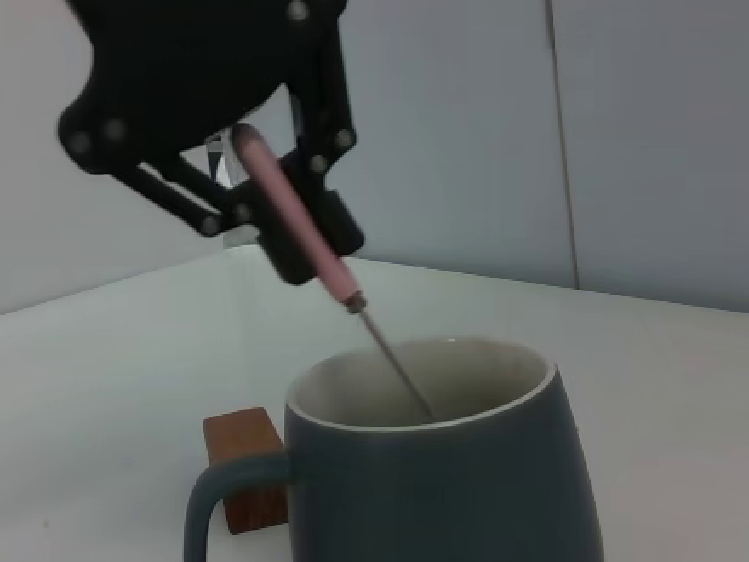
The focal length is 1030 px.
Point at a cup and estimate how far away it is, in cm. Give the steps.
Pixel: (448, 540)
Endpoints: (186, 520), (596, 520)
Apparent size = 596 - 186 = 410 px
Physical size ≈ 11.9 cm
Distance from the camera = focal length × physical size / apparent size = 1030 × 11.9 / 410 = 29.9 cm
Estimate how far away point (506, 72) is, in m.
0.69
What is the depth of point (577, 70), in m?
0.64
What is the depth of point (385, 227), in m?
0.84
